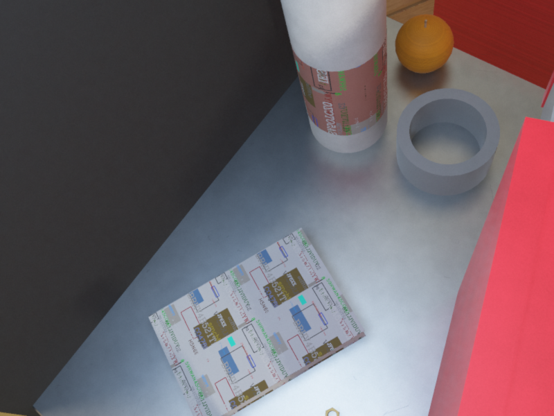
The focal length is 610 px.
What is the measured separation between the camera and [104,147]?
0.51 meters

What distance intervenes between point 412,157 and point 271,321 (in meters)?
0.21

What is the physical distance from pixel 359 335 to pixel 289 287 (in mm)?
82

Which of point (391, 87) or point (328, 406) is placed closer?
point (328, 406)

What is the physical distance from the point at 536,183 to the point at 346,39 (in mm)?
258

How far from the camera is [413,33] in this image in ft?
2.16

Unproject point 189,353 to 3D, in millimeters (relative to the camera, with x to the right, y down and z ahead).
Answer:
(-86, 143, 596)

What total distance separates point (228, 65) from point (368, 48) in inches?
5.77

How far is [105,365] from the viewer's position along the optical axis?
633mm

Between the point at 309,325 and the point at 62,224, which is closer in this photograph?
the point at 62,224

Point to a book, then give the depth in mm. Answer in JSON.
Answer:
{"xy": [255, 327], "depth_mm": 595}

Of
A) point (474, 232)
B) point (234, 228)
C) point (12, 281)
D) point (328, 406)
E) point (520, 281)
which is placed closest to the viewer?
point (520, 281)

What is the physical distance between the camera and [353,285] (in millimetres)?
621

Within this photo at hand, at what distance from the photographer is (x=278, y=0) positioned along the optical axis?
23.96 inches

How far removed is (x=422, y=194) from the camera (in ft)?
2.12

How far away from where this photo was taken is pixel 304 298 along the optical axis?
1.960ft

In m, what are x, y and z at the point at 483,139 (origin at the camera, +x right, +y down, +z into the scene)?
(0.214, -0.071, 0.630)

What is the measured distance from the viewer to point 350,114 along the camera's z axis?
60.6 centimetres
